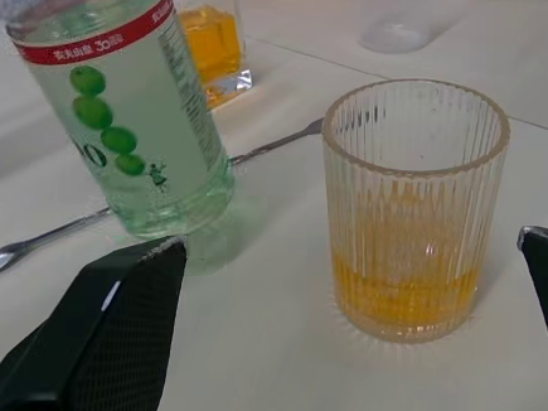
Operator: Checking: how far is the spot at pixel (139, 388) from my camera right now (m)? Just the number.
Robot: 0.077
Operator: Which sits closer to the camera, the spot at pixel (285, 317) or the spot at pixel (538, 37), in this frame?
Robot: spot at pixel (285, 317)
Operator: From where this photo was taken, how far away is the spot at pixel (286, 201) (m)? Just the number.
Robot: 0.298
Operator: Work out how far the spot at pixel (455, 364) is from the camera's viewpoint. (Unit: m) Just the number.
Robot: 0.204
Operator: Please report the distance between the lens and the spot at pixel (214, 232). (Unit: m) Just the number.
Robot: 0.284
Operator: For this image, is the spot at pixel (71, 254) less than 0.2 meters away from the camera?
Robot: no
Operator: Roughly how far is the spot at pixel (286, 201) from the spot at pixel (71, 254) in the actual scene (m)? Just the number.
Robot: 0.126
